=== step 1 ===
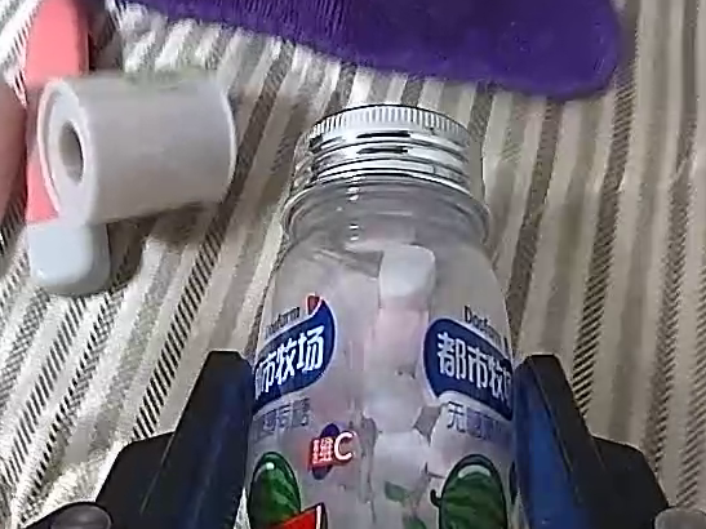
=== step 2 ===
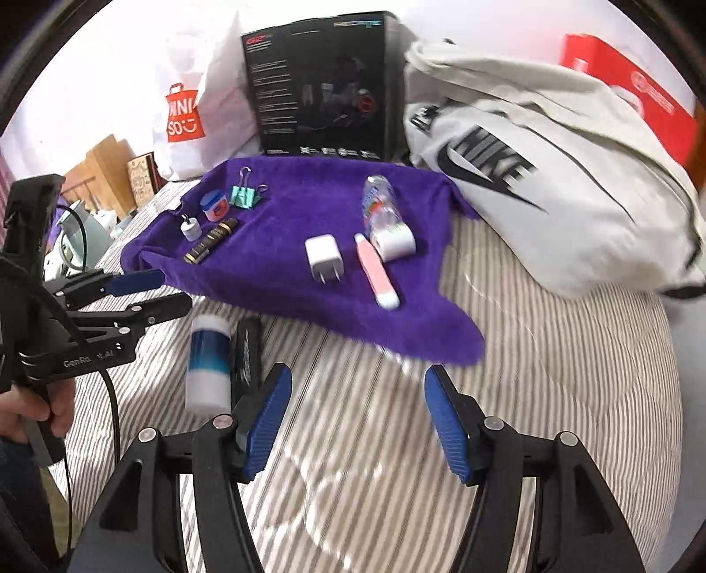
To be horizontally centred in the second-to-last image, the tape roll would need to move right.
